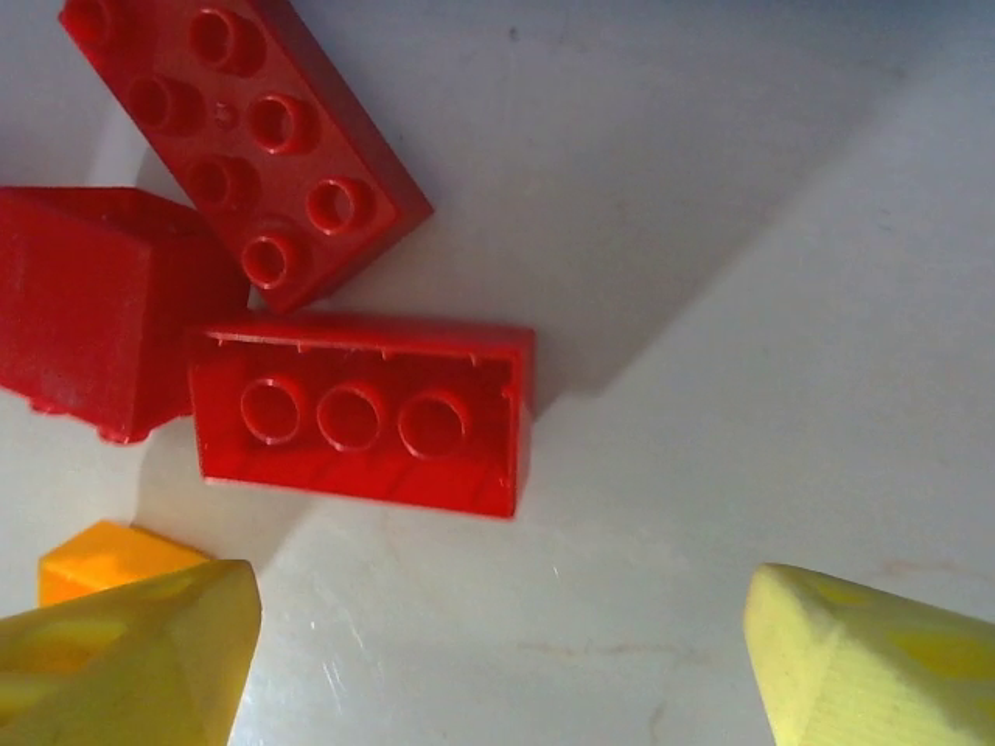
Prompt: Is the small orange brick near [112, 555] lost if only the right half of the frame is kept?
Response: yes

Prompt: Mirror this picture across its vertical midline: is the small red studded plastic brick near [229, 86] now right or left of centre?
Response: right

